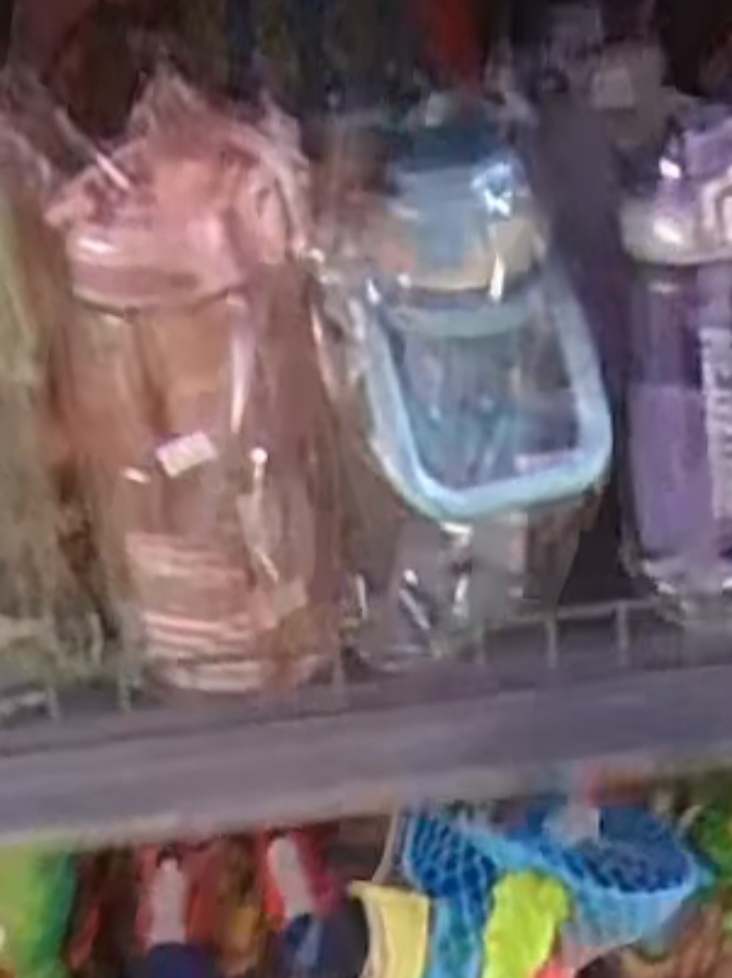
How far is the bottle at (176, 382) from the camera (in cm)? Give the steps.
Edges: (169, 73), (226, 696)
Physical span ≈ 26.1 cm
Apparent span = √((226 - 169)² + (696 - 73)²) = 626 px
Focal length ≈ 1580 px
Distance from the camera = focal length · physical span / apparent span = 1580 · 26.1 / 626 = 65.9 cm
